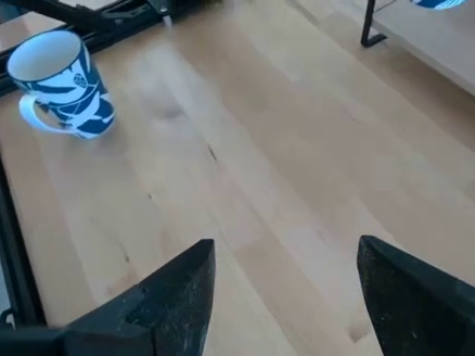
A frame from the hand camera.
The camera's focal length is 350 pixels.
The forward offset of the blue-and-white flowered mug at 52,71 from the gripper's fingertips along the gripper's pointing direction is 293 mm.
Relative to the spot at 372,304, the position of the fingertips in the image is higher.
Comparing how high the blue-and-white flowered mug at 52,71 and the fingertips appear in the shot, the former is higher.
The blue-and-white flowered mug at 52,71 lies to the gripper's left.
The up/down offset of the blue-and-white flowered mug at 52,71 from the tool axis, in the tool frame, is 49 mm up.
